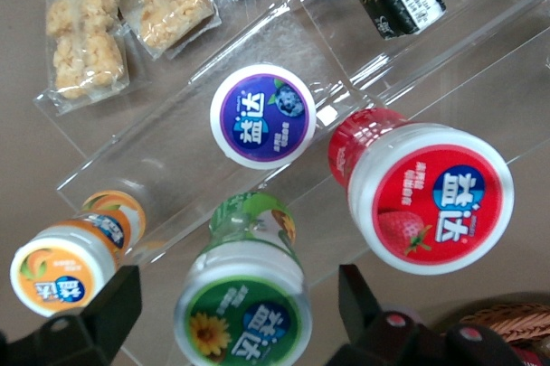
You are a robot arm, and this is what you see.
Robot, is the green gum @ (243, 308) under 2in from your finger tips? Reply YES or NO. YES
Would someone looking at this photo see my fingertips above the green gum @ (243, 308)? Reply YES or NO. YES
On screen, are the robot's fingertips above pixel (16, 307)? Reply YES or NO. YES
